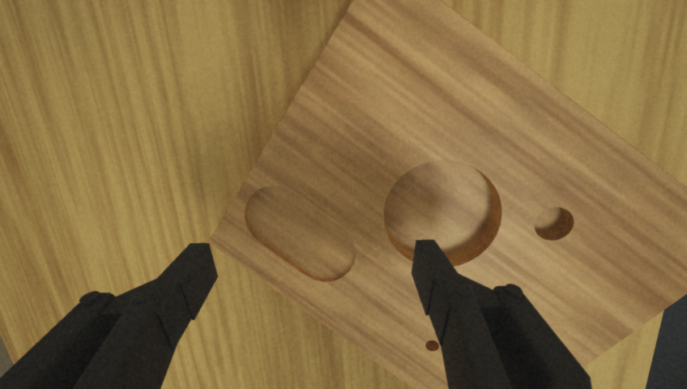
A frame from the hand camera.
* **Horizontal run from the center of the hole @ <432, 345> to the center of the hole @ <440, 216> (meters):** 0.071
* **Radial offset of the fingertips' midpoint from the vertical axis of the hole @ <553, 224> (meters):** 0.101
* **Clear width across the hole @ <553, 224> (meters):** 0.015
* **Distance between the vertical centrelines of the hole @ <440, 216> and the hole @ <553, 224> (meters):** 0.047
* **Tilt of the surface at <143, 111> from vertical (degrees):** 90
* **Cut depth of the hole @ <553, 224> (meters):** 0.009
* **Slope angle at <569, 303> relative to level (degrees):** 0
